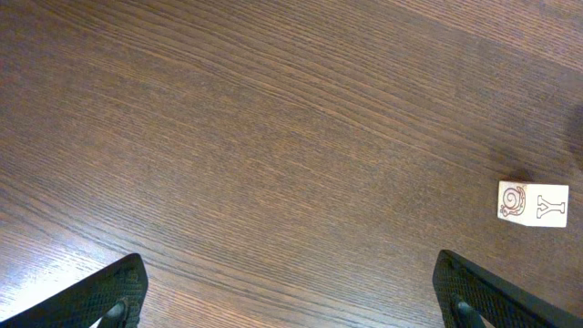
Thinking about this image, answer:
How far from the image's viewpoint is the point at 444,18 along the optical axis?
23.9 centimetres

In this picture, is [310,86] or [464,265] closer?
[464,265]

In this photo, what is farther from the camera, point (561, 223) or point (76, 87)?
point (76, 87)

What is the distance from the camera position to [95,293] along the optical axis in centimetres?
7.0

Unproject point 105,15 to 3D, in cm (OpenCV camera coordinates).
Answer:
(-15.4, -12.2, 24.0)

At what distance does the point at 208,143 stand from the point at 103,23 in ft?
0.431

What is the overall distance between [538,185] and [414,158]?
8.5cm

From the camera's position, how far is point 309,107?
0.240m

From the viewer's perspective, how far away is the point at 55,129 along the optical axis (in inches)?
9.47

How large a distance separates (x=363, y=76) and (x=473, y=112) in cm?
9.4

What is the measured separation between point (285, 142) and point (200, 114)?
2.86 inches

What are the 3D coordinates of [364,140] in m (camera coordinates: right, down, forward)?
(0.059, -0.020, 0.241)

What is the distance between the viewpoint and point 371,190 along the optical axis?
241 millimetres

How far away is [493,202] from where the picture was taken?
241mm

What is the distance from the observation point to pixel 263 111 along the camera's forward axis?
0.240m

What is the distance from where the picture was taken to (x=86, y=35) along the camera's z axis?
24.0cm

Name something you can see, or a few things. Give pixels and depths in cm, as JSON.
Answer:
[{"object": "snail-and-Y cube", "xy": [533, 202], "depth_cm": 21.0}]

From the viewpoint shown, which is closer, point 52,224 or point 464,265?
point 464,265
